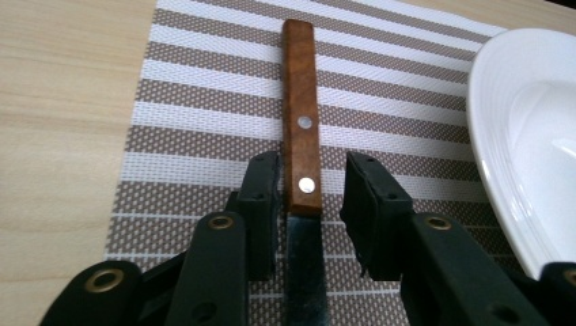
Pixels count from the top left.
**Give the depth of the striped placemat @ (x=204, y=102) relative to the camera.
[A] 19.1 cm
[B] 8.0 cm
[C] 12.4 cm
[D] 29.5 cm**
C

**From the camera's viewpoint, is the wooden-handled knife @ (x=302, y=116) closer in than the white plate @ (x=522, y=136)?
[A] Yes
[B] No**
A

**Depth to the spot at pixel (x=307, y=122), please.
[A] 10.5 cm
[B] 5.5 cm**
A

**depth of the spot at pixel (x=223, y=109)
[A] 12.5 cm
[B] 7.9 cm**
A

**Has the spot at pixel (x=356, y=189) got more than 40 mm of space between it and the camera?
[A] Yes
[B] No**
A

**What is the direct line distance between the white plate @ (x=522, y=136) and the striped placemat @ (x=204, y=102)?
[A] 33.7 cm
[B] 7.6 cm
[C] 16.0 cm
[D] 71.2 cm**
C

